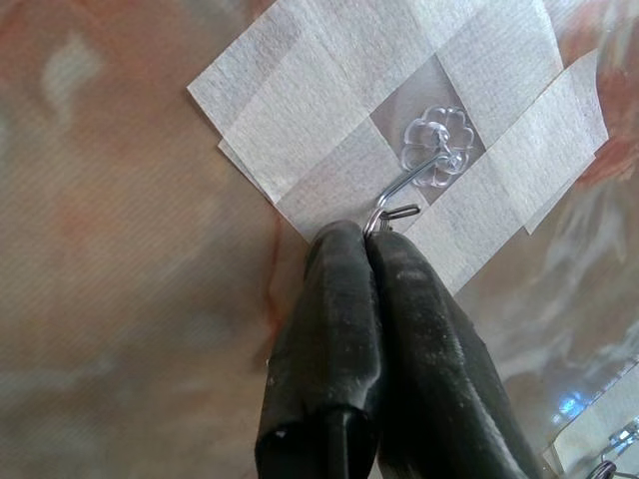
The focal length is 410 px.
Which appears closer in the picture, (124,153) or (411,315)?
(411,315)

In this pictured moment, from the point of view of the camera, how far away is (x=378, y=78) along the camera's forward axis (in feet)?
0.339

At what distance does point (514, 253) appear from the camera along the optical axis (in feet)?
0.467

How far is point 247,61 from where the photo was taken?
0.300ft

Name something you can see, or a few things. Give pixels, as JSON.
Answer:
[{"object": "clear flower-shaped hook", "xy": [436, 149]}, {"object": "thin metal key ring", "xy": [398, 214]}]

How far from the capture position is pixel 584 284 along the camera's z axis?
0.166 metres

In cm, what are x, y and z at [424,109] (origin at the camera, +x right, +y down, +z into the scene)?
(3.0, -3.5, 11.1)

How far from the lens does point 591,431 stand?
0.210 m

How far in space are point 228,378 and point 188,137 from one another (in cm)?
6.9

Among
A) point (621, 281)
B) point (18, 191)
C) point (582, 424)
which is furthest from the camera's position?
point (582, 424)

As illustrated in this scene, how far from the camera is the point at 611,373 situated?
0.199 metres

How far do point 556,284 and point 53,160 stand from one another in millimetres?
172

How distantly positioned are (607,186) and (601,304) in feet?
0.190

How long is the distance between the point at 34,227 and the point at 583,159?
16.6 cm

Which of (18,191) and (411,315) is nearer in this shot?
(411,315)

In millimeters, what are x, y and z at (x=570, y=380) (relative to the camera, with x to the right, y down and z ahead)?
(120, 68, 187)

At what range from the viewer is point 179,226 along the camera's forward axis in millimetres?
98

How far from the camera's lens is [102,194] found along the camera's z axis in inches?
3.54
